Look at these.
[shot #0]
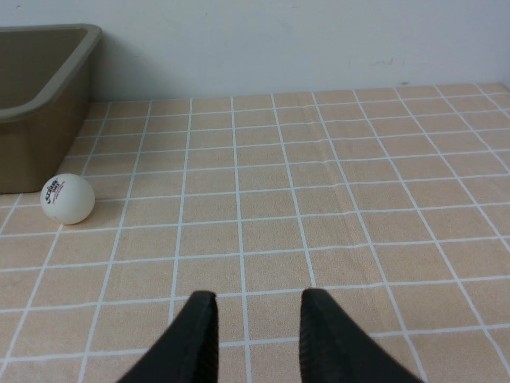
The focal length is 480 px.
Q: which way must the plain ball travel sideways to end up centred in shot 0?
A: Right.
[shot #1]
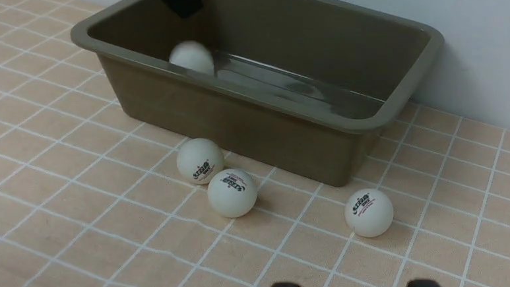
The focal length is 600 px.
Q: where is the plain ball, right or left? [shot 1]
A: Right.
